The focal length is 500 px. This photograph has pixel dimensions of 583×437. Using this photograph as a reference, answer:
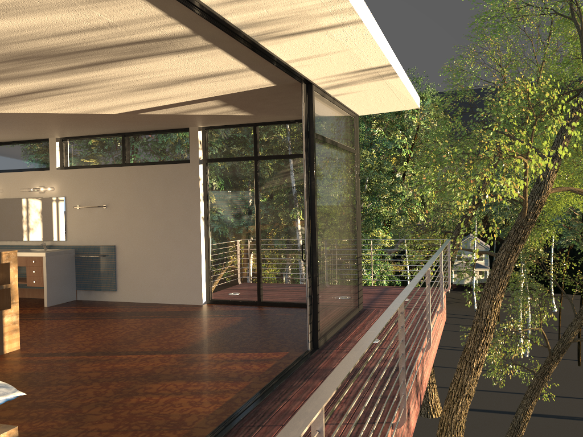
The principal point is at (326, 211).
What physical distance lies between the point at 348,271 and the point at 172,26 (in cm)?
352

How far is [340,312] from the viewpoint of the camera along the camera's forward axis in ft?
17.9

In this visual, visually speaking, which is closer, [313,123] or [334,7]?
[334,7]

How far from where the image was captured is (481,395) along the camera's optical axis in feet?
99.2

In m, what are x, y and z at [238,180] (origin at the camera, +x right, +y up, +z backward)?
(-1.21, 0.42, -6.91)

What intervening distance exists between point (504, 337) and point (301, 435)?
12.3 meters

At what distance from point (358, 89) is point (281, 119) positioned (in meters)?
1.45

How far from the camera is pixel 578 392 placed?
101ft

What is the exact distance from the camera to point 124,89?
4.02 metres

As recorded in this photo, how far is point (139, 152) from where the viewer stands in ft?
24.1

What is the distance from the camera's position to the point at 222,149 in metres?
6.97

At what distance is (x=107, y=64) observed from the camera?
11.3 feet

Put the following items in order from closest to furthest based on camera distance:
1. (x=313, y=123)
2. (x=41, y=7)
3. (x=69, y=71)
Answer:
1. (x=41, y=7)
2. (x=69, y=71)
3. (x=313, y=123)

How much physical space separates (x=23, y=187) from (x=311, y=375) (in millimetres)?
6283

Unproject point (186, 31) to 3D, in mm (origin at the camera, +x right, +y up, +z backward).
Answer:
(-877, 1127, -3150)

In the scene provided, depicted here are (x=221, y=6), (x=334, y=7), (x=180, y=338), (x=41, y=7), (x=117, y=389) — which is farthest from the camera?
(x=180, y=338)

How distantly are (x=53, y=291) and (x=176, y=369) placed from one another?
3983 millimetres

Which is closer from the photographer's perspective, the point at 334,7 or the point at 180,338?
the point at 334,7

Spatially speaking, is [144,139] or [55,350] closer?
[55,350]

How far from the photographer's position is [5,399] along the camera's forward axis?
247 cm

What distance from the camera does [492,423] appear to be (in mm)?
25858

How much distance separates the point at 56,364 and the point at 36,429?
1431 millimetres

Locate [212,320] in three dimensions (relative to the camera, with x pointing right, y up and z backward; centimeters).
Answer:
(-138, -131, -604)
